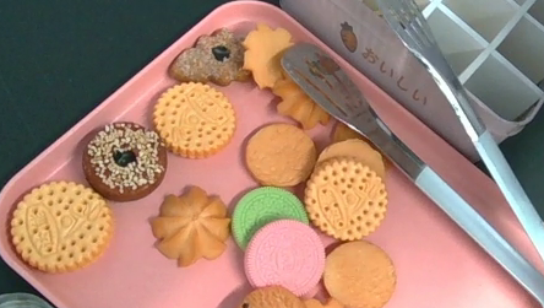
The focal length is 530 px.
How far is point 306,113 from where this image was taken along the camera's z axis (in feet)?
1.078

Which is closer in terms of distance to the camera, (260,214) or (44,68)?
(260,214)

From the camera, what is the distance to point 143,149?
299mm

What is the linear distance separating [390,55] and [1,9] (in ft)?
0.769

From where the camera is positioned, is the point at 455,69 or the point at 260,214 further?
the point at 455,69

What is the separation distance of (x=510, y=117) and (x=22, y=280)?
298 millimetres

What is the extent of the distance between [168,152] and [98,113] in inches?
1.70

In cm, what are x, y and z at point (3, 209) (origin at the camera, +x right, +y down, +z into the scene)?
(-13.5, 2.9, 28.2)

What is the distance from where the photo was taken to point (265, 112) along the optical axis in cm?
33.6

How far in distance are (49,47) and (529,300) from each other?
0.330 meters

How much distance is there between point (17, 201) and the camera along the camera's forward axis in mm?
289

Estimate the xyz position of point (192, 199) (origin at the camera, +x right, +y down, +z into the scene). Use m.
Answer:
(-0.043, 0.025, 0.298)

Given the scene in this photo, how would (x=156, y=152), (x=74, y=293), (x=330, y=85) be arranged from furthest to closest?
(x=330, y=85) → (x=156, y=152) → (x=74, y=293)

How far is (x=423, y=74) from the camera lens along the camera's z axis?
1.015ft

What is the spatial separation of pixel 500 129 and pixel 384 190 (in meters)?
0.078

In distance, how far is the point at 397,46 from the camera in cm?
31.0

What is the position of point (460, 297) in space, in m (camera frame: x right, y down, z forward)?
(0.113, 0.086, 0.307)

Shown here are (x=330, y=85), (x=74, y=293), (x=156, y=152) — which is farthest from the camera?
(x=330, y=85)

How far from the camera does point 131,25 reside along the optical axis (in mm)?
349

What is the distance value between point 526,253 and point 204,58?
9.26 inches

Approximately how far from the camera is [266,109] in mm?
337

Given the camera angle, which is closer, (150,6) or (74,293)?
(74,293)

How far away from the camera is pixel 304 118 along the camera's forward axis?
0.329 metres
